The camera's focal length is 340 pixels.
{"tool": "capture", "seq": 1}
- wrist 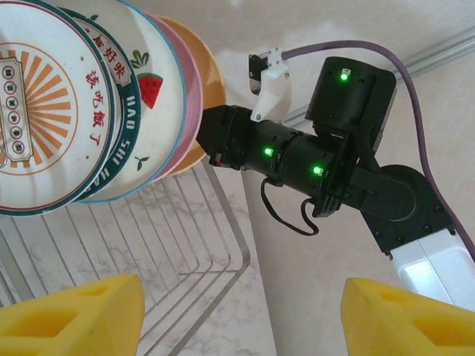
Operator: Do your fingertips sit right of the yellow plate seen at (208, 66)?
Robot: yes
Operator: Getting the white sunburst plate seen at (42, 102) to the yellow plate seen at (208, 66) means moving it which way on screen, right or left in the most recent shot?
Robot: right
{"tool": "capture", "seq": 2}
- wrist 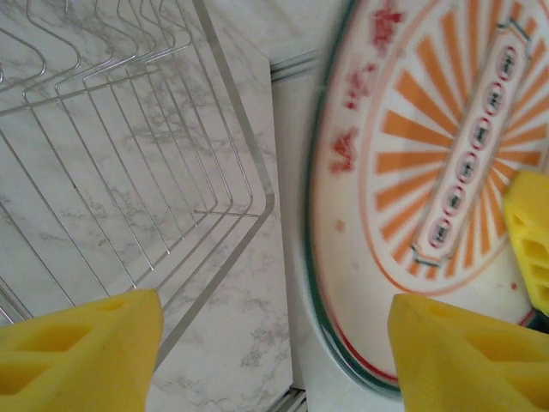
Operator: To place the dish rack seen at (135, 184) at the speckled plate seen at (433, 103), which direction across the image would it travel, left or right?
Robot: right
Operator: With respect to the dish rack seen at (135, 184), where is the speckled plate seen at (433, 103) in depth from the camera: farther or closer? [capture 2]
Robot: closer
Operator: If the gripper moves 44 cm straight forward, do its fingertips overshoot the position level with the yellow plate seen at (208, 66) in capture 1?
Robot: yes
